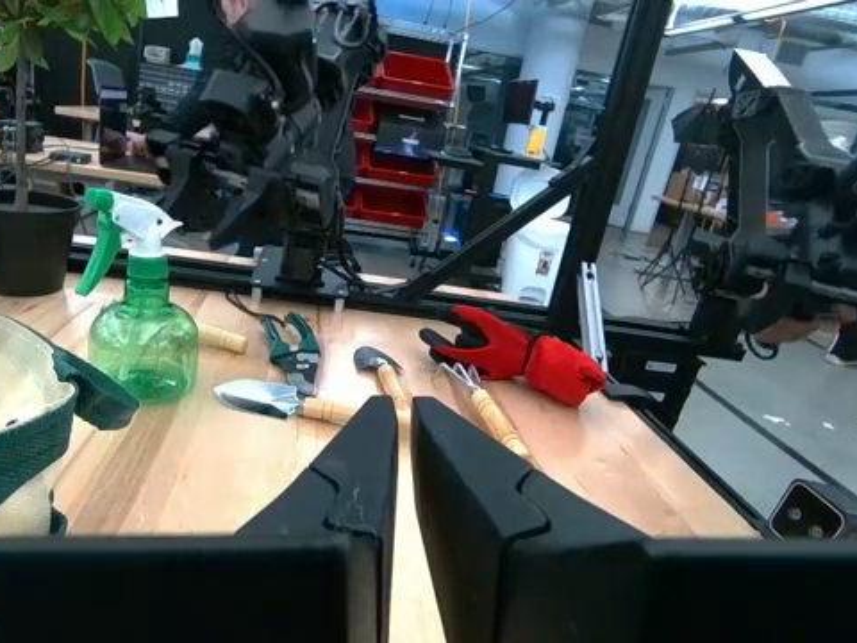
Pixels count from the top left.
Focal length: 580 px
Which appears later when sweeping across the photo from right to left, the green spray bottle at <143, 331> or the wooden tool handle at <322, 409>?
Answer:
the green spray bottle
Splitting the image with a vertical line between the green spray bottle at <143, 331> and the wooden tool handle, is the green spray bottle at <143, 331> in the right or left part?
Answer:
left
